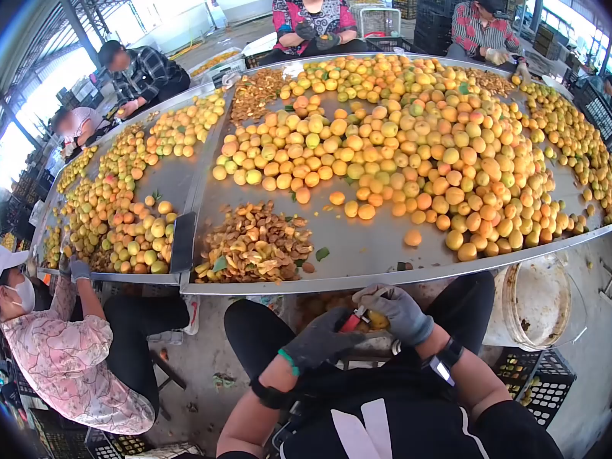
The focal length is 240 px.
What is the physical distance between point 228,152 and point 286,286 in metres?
0.456

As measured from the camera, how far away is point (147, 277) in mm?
537

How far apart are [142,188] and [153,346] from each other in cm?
70.7

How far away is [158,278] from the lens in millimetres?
530

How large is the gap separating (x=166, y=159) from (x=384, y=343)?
111.0 centimetres

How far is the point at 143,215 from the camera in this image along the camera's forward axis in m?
0.660

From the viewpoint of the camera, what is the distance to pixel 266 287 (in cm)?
48.4

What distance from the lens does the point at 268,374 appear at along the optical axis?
31.0 cm

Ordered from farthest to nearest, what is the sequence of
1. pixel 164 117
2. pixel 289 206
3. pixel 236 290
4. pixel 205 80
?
pixel 205 80 → pixel 164 117 → pixel 289 206 → pixel 236 290

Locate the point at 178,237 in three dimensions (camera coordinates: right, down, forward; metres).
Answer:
(-0.336, 0.020, 0.557)

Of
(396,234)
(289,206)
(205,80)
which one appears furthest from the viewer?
(205,80)

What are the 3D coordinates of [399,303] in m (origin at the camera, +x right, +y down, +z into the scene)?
(0.146, 0.116, 0.335)

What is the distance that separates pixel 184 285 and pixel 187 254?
0.253ft

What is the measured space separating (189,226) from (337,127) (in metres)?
0.490

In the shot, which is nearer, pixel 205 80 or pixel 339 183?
pixel 339 183

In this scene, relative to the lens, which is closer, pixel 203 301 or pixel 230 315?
pixel 230 315

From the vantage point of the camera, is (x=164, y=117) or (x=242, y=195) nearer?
(x=242, y=195)

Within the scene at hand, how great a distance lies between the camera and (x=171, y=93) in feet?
3.503

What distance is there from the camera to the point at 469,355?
10.82 inches

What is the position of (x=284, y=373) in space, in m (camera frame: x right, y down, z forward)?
(-0.035, 0.218, 0.308)

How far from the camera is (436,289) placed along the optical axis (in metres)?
0.808

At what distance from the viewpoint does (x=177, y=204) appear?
70.3cm

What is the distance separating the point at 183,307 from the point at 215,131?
69.0 centimetres
